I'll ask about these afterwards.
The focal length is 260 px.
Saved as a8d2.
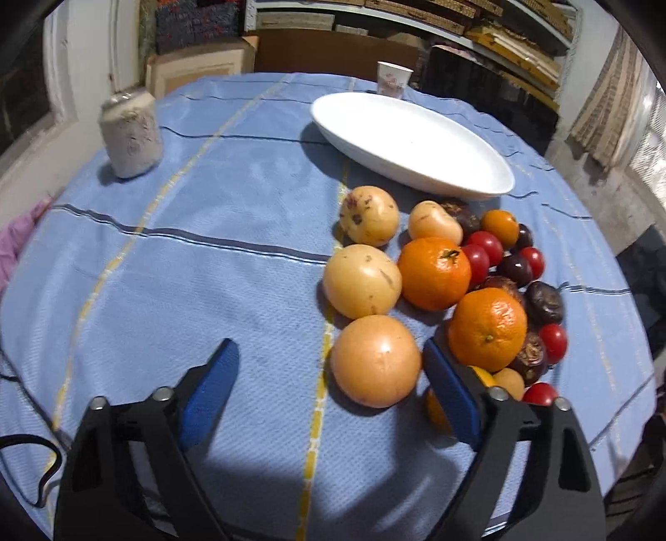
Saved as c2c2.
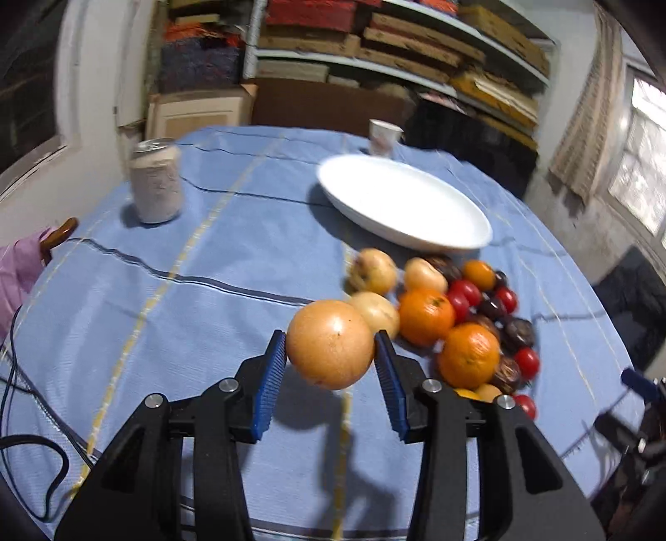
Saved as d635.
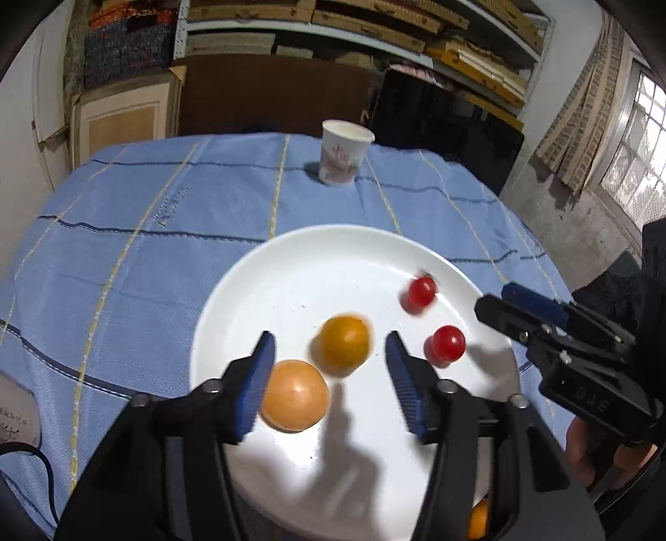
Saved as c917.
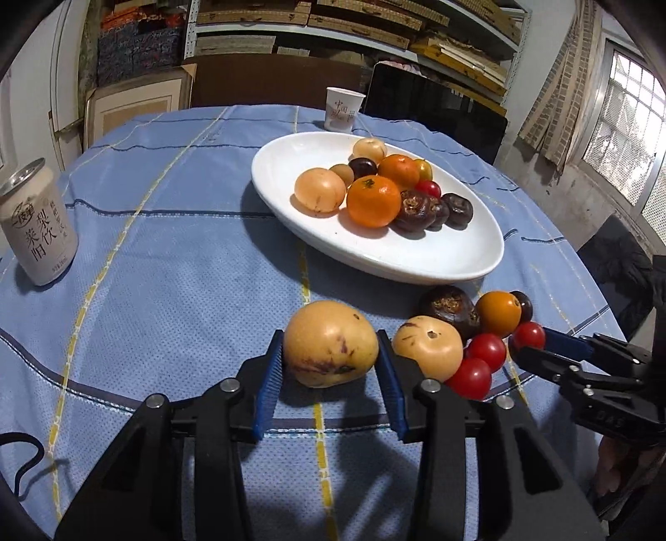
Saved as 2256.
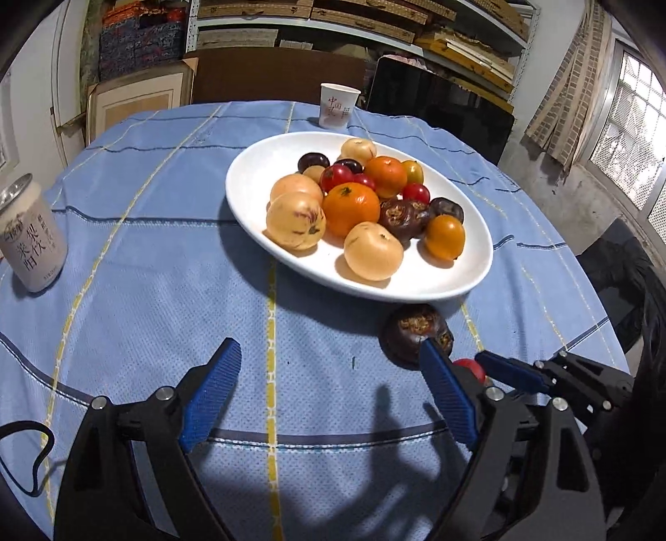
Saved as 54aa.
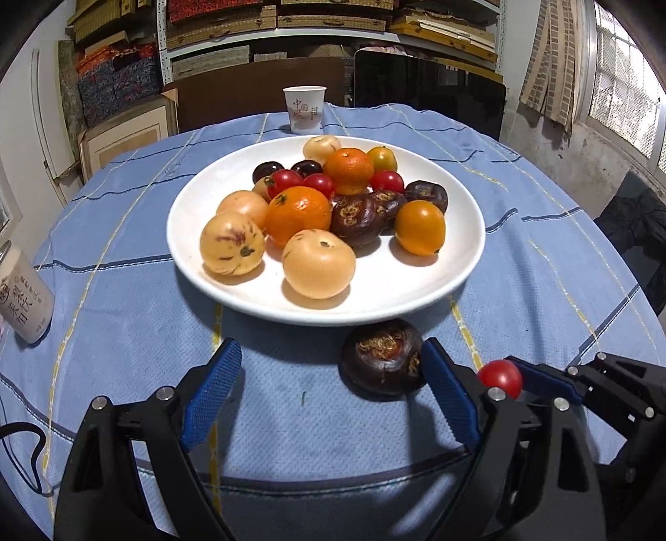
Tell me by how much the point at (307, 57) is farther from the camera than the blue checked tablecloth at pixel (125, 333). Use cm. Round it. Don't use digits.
Seventy-five centimetres
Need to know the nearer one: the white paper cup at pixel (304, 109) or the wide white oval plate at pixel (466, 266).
The wide white oval plate
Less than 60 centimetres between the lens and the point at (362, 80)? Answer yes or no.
No
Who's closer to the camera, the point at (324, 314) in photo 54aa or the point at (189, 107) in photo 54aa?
The point at (324, 314) in photo 54aa
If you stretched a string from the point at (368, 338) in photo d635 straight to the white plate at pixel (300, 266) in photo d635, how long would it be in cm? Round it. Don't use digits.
Nine centimetres
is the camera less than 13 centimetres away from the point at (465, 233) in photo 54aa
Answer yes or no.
No
